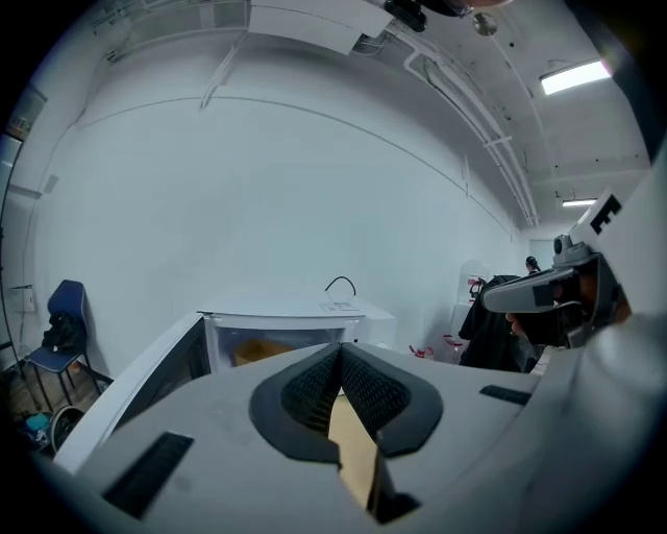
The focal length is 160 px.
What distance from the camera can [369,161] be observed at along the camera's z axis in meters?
0.95

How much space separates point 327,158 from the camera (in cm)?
84.5

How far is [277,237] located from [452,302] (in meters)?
1.70

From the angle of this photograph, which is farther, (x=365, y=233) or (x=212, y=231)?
(x=365, y=233)

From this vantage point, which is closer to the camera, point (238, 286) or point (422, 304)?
point (238, 286)

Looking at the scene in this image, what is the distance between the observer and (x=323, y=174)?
0.84 m

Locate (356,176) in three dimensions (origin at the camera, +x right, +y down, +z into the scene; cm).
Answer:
(14.1, -57.4, 92.3)

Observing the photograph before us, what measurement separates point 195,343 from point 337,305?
31.1 cm

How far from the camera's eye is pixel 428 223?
3.878 feet

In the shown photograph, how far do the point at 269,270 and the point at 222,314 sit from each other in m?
0.54

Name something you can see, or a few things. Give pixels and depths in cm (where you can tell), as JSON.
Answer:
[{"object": "microwave", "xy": [303, 310], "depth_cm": 33.1}, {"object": "open door", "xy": [145, 370]}, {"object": "container", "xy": [256, 350], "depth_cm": 41.2}]

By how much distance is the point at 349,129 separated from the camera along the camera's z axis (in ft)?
2.91

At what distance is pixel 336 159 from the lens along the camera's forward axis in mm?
866

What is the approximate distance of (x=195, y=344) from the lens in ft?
0.60

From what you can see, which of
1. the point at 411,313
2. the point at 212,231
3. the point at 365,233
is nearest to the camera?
the point at 212,231

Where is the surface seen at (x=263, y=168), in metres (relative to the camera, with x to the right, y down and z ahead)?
(-0.378, -0.518, 0.712)

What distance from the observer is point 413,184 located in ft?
3.62

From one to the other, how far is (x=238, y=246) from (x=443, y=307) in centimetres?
170.9
